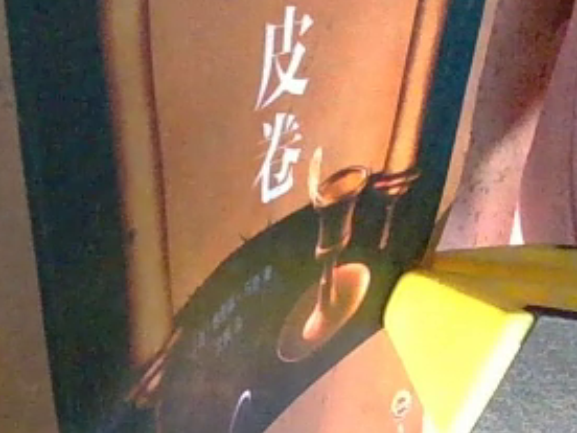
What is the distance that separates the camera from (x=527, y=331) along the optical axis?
6.64 inches

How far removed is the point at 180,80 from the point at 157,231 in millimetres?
20

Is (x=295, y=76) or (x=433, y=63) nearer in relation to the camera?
(x=295, y=76)

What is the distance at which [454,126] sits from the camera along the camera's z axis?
0.196m

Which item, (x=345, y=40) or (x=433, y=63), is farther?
(x=433, y=63)

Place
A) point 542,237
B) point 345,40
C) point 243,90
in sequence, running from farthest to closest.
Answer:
point 542,237
point 345,40
point 243,90

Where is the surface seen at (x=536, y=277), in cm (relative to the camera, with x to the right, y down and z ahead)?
(5.4, 1.4, 19.3)

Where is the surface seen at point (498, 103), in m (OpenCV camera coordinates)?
(0.059, -0.032, 0.248)

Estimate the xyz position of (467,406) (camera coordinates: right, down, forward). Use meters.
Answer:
(0.036, 0.040, 0.177)

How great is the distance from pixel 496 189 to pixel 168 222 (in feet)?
0.580

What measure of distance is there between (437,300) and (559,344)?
0.086 ft

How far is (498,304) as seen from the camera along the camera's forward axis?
17.3 centimetres

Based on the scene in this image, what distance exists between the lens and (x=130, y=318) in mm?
103

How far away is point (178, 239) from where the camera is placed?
0.112 m

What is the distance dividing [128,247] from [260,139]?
3.4cm

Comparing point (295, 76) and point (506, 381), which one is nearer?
point (295, 76)

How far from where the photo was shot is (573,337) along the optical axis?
0.166m

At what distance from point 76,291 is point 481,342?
0.105 metres

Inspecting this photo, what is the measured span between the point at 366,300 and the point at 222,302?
6.1 cm

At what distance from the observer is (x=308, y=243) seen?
0.498 feet

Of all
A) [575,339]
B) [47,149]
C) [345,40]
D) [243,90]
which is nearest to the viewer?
[47,149]

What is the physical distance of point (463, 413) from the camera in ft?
0.583

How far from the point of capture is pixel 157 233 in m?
0.106
